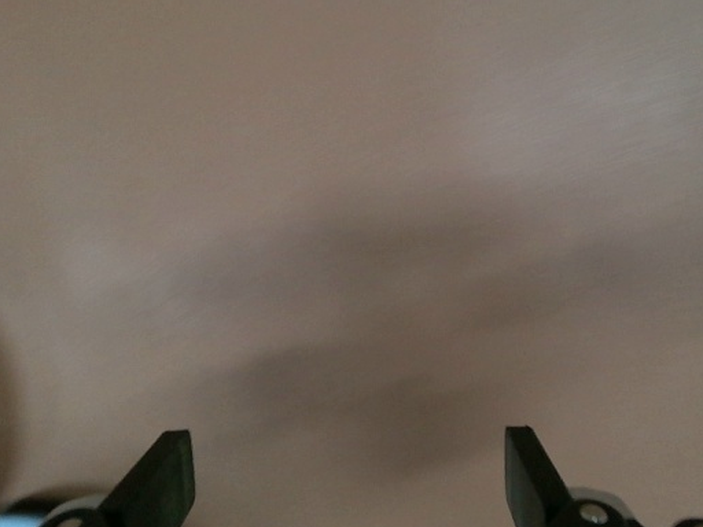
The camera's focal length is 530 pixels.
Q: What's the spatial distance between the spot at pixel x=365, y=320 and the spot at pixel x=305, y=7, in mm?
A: 147
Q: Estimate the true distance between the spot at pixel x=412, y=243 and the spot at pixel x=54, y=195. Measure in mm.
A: 192
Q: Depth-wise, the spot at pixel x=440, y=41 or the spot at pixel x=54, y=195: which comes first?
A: spot at pixel x=440, y=41
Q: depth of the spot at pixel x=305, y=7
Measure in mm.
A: 238
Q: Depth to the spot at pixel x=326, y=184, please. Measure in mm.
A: 248
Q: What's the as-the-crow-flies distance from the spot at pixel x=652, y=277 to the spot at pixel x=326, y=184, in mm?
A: 149
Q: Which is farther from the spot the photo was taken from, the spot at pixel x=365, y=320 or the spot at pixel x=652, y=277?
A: spot at pixel x=365, y=320
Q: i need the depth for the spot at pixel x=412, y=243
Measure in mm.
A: 242
